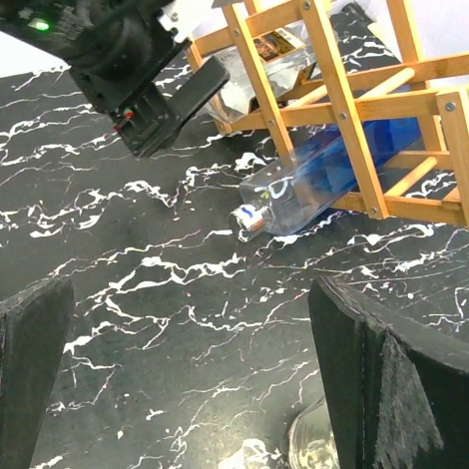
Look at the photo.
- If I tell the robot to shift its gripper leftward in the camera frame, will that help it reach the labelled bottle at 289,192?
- no
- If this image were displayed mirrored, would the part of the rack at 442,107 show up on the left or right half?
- left
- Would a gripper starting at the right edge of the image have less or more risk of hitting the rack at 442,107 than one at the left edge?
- more
